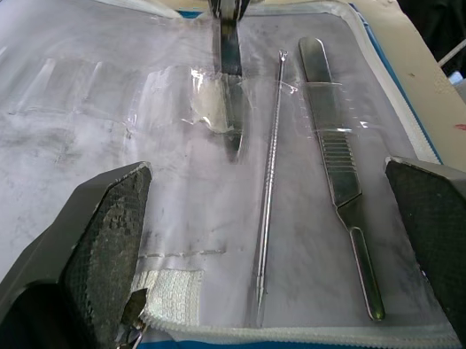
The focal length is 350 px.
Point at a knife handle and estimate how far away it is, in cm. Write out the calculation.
Location: (372, 295)
Edge pixels: (354, 228), (378, 320)
Size in pixels = √((378 − 354)² + (320 − 228)²) = 95 px
Physical size ≈ 2.2 cm
Depth = focal length × physical size ÷ size in pixels = 350 × 2.2 ÷ 95 = 8.1 cm
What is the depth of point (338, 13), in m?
0.179
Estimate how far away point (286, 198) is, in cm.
10.0
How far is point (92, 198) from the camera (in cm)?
7.0
